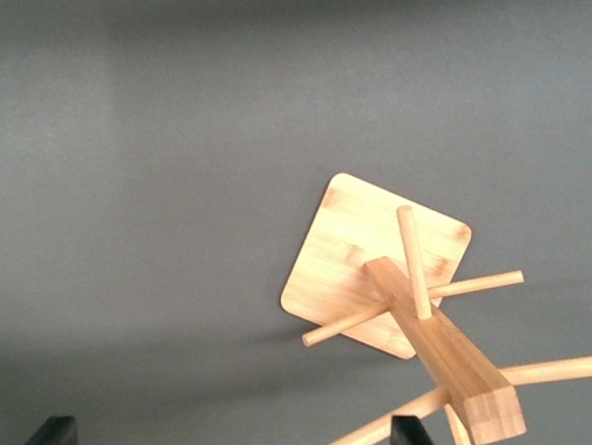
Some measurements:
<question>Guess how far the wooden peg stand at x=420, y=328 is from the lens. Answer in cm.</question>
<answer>35.2</answer>
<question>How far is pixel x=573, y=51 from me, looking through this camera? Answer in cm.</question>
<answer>56.7</answer>
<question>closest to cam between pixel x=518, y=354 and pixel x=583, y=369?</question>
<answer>pixel x=583, y=369</answer>
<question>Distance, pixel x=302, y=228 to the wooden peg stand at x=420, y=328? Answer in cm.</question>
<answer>24.6</answer>
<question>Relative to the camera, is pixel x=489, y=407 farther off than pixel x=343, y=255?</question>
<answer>nope</answer>
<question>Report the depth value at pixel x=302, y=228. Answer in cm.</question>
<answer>57.7</answer>
